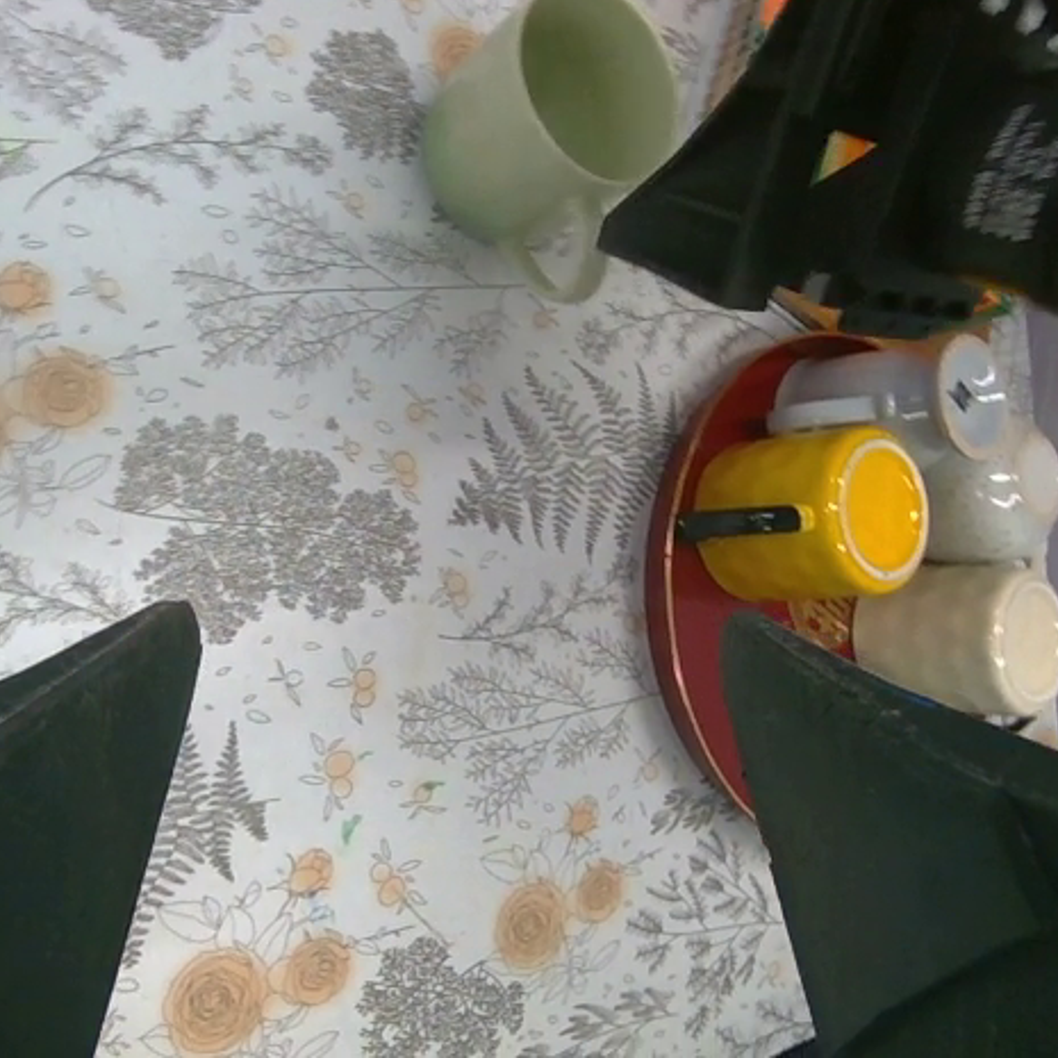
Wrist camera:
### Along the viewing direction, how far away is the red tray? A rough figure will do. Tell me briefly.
Close to 48 cm.

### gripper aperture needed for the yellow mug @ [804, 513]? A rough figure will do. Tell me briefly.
My estimate is 8 cm.

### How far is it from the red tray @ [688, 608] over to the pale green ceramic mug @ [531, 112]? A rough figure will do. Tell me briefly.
Approximately 26 cm.

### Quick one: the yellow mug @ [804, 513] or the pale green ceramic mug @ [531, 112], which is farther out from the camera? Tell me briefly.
The yellow mug, I'd say.

